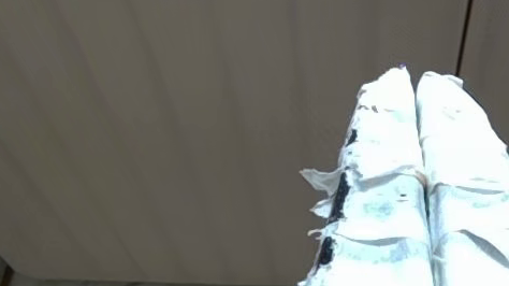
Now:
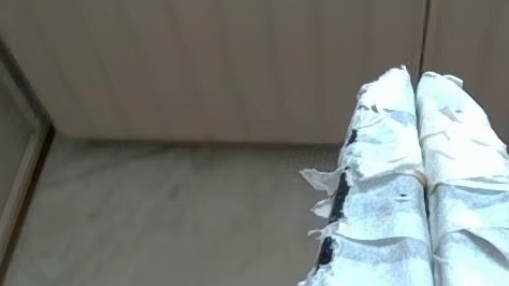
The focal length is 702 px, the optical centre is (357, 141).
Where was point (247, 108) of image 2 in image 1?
[230, 255]
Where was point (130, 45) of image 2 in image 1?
[90, 202]
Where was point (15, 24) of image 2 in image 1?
out of view
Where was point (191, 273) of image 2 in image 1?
out of view
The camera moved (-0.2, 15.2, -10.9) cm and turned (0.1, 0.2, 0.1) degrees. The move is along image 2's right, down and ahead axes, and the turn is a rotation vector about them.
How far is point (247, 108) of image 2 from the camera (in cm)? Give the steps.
Match in image 1: (230, 255)
Lens distortion: small
With the camera's turn undone = (230, 255) rotated by (-0.1, -0.2, -0.1) degrees = (228, 257)
Shift in y = 257 - 108 = 149 px
Pixels from centre = 257 - 141 = 116 px
Depth = (focal length * move down - pixels from centre * move ahead) / shift = (702 * 15.2 - 116 * (-10.9)) / 149 = (10670.4 - (-1264.4)) / 149 = 11934.8 / 149 = 80.1 cm
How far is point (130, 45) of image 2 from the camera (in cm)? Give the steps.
Match in image 1: (90, 202)
Lens distortion: small
With the camera's turn undone = (90, 202) rotated by (-0.1, -0.2, -0.1) degrees = (87, 204)
Shift in y = 204 - 45 = 159 px
Pixels from centre = 204 - 141 = 63 px
Depth = (focal length * move down - pixels from centre * move ahead) / shift = (702 * 15.2 - 63 * (-10.9)) / 159 = (10670.4 - (-686.7)) / 159 = 11357.1 / 159 = 71.4 cm
